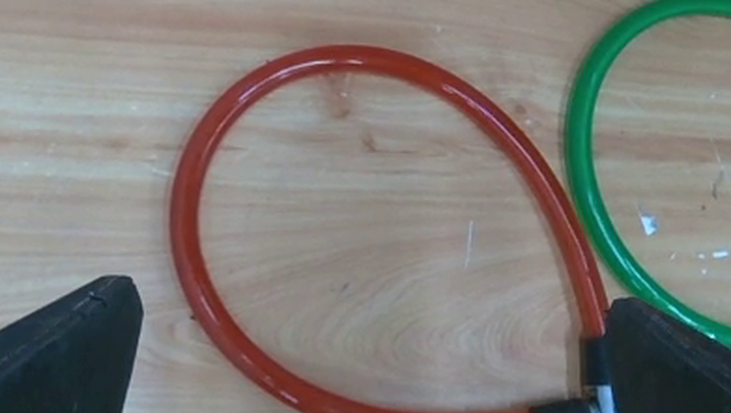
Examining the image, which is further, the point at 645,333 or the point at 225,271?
the point at 225,271

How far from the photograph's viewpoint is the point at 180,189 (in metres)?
0.351

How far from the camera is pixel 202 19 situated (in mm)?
376

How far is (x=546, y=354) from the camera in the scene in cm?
37.7

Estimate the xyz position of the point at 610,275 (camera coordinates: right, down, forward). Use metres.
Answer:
(0.119, 0.033, 0.390)

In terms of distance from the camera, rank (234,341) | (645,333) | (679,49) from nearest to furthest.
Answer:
(645,333) → (234,341) → (679,49)

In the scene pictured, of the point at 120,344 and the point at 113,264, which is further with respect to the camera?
the point at 113,264

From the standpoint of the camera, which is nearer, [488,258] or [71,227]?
[71,227]

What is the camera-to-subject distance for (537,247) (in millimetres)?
386

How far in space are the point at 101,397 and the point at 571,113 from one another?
0.311 meters

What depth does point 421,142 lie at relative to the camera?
385mm

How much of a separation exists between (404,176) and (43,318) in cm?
26.9

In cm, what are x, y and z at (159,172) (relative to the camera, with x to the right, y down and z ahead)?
(-9.1, -1.5, 36.0)

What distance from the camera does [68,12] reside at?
1.198 feet

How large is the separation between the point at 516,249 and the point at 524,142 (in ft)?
0.166

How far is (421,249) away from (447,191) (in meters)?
0.031

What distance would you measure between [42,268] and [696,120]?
324 millimetres

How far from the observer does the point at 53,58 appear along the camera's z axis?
360 mm

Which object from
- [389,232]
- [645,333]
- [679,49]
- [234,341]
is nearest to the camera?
[645,333]

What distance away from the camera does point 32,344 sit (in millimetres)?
108

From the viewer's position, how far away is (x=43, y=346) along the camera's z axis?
0.108 metres

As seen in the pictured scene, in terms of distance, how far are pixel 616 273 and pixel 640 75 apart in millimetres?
105

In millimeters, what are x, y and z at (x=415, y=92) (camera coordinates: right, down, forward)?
(24, -55, 388)
